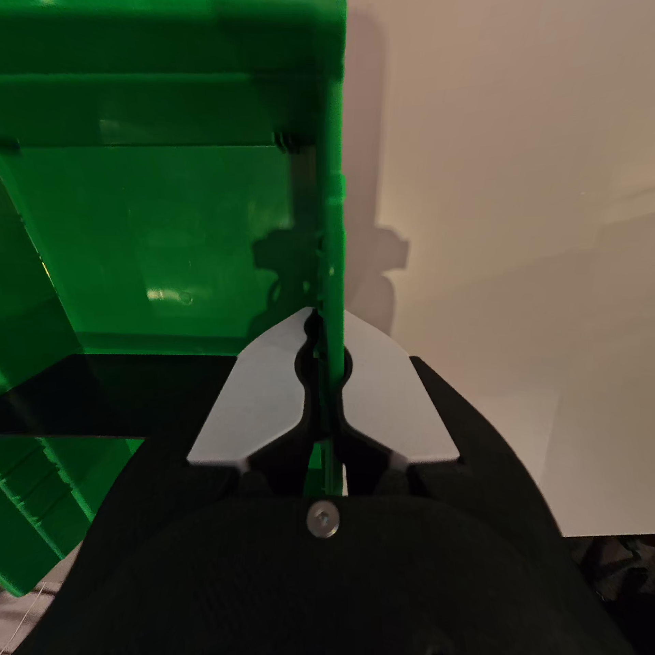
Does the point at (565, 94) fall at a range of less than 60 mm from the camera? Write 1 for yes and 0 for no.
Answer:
0
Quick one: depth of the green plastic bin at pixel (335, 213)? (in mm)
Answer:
Roughly 75 mm.
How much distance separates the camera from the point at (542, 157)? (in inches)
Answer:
Roughly 5.7 in.
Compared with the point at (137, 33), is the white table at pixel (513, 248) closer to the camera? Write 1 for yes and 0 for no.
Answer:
0
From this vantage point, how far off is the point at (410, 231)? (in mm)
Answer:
Roughly 165 mm.
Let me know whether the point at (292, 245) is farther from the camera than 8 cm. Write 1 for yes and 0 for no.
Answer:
1
